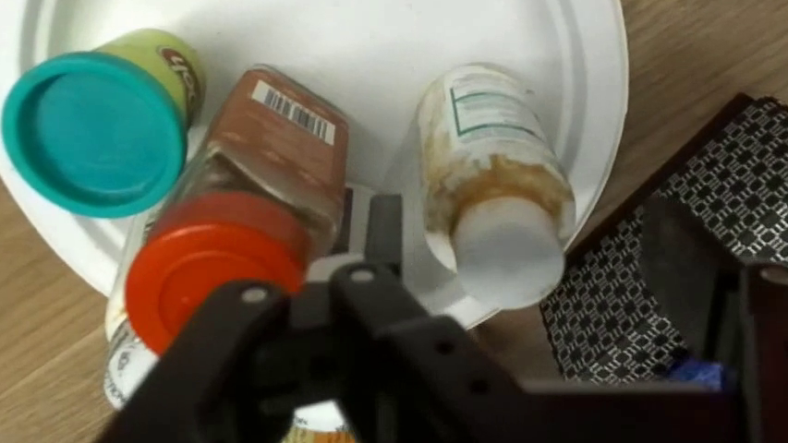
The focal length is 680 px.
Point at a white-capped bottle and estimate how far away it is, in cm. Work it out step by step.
Location: (499, 199)
Opposite edges: (423, 191), (567, 181)
Span in the image = sqrt((567 - 423)^2 + (191 - 181)^2) = 144 px
True span: about 3.8 cm
Depth = focal length * true span / span in the image = 680 * 3.8 / 144 = 17.9 cm
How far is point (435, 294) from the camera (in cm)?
26.8
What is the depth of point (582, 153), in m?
0.241
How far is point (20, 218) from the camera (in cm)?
26.9
